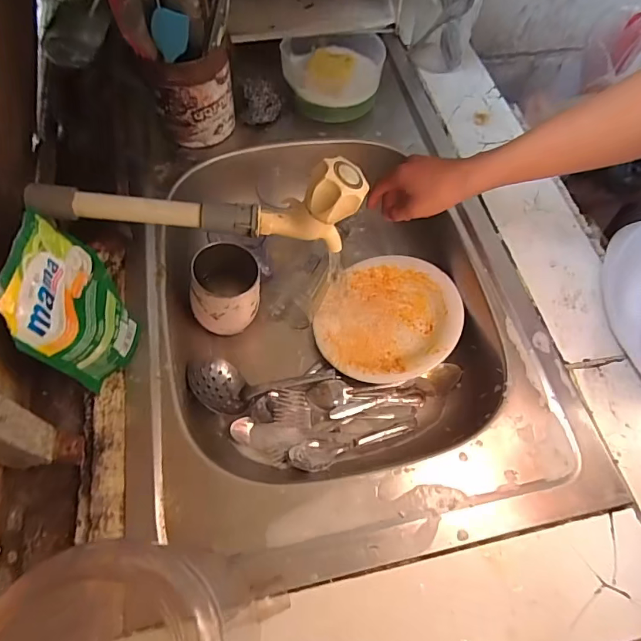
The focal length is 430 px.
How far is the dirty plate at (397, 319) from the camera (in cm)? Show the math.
Edge pixels: (311, 320), (464, 319)
Actual span ≈ 20.5 cm
Span in pixels = √((464 - 311)² + (320 - 319)²) = 153 px
Depth = focal length × actual span / span in pixels = 430 × 20.5 / 153 = 57.6 cm
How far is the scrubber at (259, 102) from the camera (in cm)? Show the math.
Edge pixels: (259, 78), (259, 126)
Actual span ≈ 7.1 cm
Span in pixels = 126 - 78 = 48 px
Depth = focal length × actual span / span in pixels = 430 × 7.1 / 48 = 63.6 cm
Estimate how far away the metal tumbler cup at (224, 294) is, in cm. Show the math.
Edge pixels: (224, 242), (224, 336)
Actual span ≈ 11.8 cm
Span in pixels = 336 - 242 = 94 px
Depth = focal length × actual span / span in pixels = 430 × 11.8 / 94 = 54.0 cm
